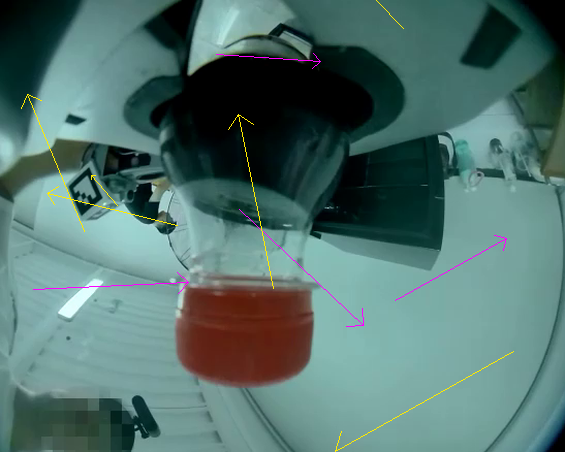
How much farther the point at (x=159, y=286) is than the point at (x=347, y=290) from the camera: 6 feet.
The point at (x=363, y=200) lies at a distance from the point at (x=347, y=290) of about 2 feet.
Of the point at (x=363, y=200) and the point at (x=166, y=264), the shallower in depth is the point at (x=363, y=200).
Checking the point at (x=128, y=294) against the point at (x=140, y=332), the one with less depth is the point at (x=140, y=332).
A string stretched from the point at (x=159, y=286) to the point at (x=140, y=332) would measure 5 feet.
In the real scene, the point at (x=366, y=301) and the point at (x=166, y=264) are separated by 12 feet, point to point.
